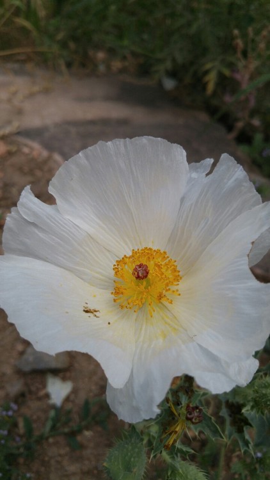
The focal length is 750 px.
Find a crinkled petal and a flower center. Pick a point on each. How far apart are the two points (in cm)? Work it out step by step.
Crinkled petal: pixel (163, 373), depth ≈ 26.9 cm
Flower center: pixel (145, 279), depth ≈ 31.2 cm
Gap across the image ≈ 3.2 cm
Depth gap = 31.2 - 26.9 = 4.3 cm
Straight-line distance = sqrt(gap across the image^2 + depth gap^2) = sqrt(3.2^2 + 4.3^2) = 5.4 cm
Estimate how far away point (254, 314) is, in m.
0.271
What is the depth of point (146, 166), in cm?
31.8
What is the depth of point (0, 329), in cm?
41.7
